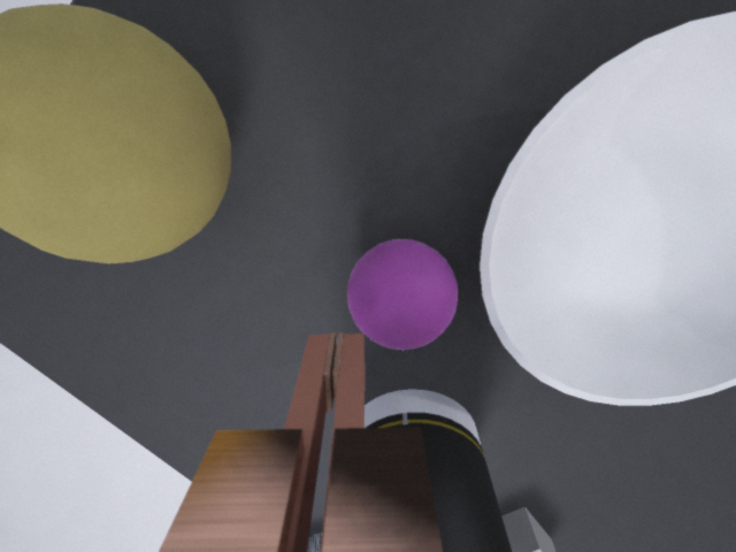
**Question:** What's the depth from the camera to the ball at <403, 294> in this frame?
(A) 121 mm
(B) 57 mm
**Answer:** A

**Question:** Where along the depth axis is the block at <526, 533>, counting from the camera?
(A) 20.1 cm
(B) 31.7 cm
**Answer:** A

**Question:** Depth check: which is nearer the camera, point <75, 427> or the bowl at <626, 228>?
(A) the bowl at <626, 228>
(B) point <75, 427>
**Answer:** A

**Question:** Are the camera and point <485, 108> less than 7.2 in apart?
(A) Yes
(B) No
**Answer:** A

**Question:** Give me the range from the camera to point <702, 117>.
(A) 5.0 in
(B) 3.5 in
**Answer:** A

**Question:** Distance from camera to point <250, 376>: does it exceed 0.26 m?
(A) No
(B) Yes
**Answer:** A

